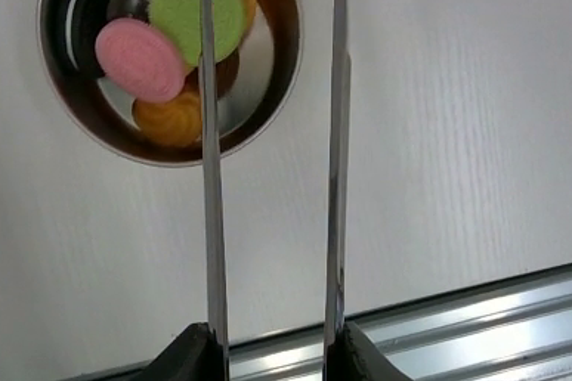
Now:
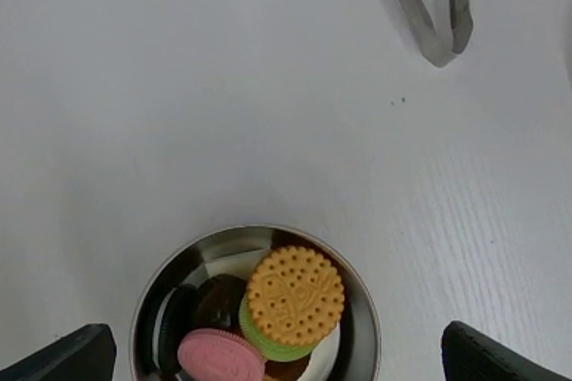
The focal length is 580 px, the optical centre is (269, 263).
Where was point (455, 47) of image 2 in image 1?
out of view
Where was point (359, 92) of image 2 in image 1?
out of view
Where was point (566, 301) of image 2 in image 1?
[514, 51]
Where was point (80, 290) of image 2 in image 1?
out of view
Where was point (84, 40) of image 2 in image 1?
out of view
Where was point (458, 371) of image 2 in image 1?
on the gripper
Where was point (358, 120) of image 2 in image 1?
out of view
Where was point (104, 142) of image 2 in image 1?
out of view
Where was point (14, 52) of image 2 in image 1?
out of view
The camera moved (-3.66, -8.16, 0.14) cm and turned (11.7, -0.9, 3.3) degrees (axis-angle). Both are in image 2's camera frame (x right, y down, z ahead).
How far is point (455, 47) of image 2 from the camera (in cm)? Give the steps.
Same point in image 1: out of view, so can't triangulate
Depth by eye ~ 33.0 cm
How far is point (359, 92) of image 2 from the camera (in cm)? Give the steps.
Same point in image 1: out of view, so can't triangulate
Depth by eye ~ 32.8 cm
